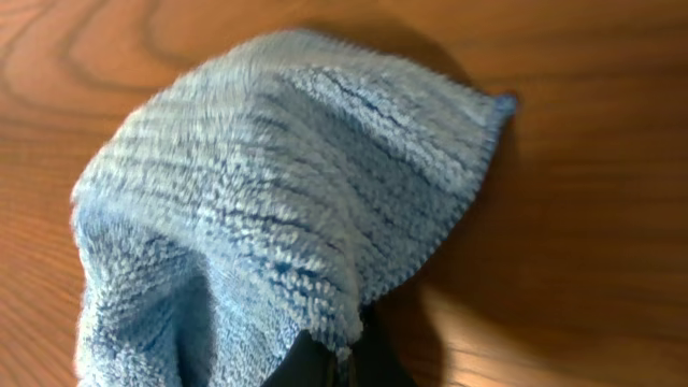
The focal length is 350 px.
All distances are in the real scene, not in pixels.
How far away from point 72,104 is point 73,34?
0.146ft

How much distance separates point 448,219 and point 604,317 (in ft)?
0.143

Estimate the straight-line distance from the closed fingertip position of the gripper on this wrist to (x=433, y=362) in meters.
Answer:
0.035

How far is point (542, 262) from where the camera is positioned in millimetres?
92

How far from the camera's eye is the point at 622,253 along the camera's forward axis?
0.083 m

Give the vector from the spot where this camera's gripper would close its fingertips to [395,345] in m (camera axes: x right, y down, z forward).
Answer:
(0.018, 0.015, 0.017)

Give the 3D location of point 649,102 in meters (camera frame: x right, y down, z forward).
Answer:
(0.072, -0.021, 0.081)

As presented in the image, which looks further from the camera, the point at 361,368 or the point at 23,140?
the point at 23,140

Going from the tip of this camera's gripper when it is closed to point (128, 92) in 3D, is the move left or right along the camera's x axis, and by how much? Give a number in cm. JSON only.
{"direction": "left", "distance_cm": 11.6}

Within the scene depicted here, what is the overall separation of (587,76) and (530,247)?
0.150ft

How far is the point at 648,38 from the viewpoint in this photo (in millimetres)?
81

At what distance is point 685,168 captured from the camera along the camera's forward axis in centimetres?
7.8

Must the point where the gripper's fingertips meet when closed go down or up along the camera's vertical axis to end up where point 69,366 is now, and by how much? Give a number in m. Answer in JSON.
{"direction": "down", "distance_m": 0.076}

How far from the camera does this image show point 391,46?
11.3cm

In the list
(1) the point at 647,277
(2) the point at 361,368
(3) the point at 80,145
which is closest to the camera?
(2) the point at 361,368

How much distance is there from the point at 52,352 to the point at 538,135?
30.9cm

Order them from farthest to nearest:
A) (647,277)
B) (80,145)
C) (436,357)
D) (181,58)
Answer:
(80,145) > (181,58) > (436,357) > (647,277)

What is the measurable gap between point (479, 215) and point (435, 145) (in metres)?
0.025

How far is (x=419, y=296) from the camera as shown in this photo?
0.108 m

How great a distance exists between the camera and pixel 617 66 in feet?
0.275

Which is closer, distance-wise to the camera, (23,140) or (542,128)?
(542,128)

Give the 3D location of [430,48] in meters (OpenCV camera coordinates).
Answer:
(0.028, -0.044, 0.107)

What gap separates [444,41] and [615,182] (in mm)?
60

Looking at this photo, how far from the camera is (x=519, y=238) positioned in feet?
0.310

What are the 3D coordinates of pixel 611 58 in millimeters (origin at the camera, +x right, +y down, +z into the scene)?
(66, -33, 85)

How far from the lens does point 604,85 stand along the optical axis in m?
0.085
